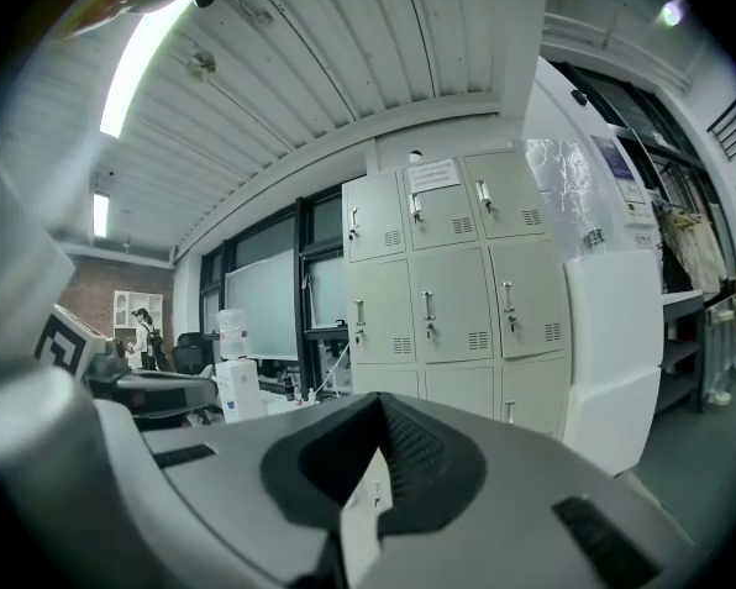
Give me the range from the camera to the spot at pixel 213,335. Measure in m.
2.61 m.

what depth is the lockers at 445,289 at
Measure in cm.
67 cm.

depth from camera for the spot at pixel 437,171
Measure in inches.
29 in.

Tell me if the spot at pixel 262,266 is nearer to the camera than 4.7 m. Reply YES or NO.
YES.

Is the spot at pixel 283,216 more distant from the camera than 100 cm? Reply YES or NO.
YES.

